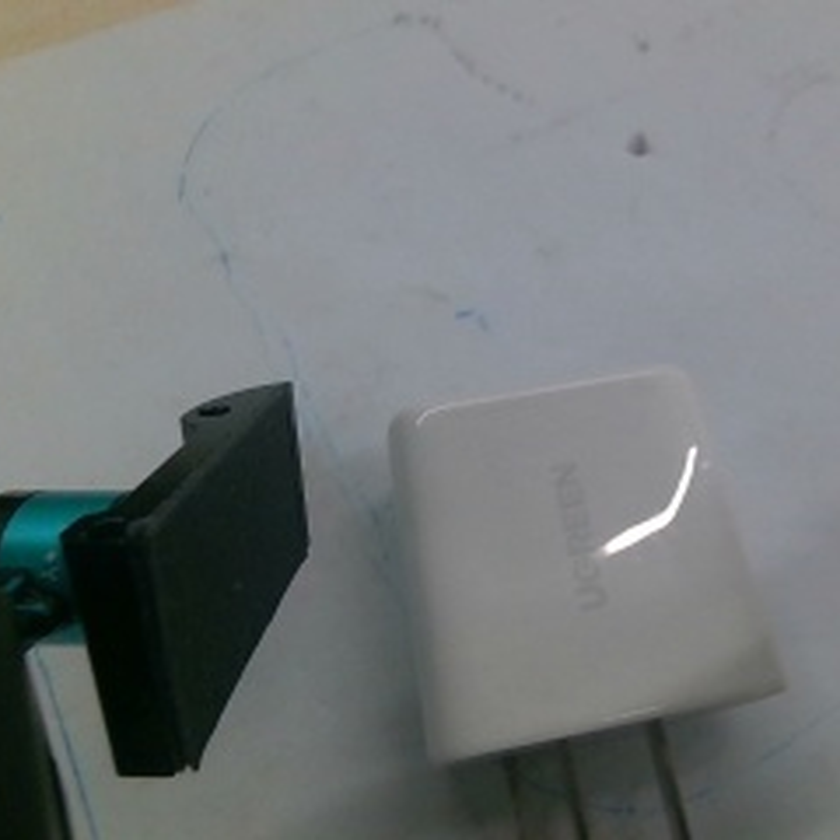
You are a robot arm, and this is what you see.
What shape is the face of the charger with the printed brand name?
Roughly square with rounded corners
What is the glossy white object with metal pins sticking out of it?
It is a UGREEN wall charger.
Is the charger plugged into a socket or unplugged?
The charger is unplugged, with its metal prongs exposed.
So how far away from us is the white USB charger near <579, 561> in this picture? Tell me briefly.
The camera is separated from the white USB charger near <579, 561> by 10.2 cm.
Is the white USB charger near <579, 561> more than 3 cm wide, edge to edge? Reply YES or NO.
YES
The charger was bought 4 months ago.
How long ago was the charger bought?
4 months ago
